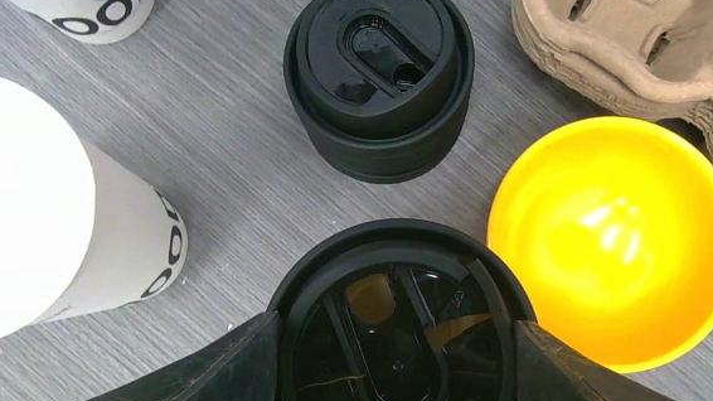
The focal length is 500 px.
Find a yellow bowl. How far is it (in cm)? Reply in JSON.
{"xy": [612, 237], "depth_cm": 24.3}
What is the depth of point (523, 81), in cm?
27.4
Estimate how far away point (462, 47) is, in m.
0.228
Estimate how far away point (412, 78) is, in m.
0.226
